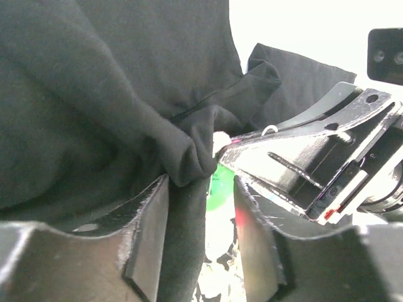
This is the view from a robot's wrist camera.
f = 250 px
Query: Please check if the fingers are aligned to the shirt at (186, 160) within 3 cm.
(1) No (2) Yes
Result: (2) Yes
